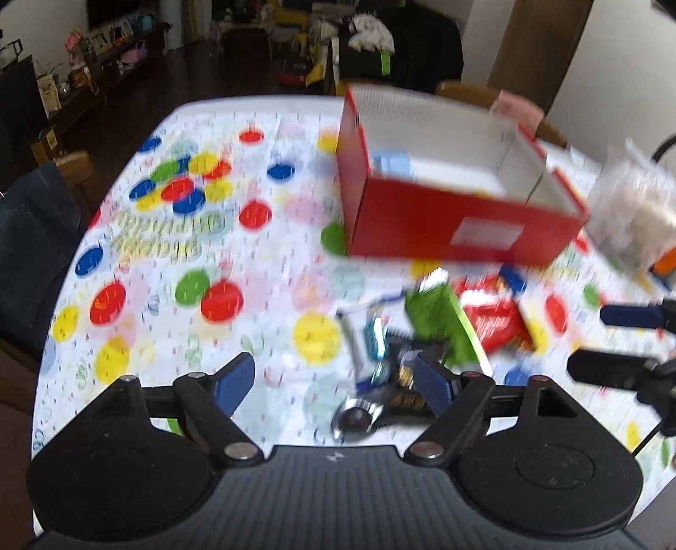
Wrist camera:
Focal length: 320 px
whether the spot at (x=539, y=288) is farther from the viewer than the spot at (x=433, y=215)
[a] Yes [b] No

a

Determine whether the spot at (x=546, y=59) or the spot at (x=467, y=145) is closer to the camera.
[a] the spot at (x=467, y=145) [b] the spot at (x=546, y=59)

a

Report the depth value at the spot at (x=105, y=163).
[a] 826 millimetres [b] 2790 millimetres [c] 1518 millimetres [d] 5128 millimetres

c

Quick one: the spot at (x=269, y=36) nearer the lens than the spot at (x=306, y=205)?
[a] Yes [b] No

b

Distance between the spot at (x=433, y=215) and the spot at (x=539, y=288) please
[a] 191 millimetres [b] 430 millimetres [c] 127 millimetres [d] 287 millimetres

a

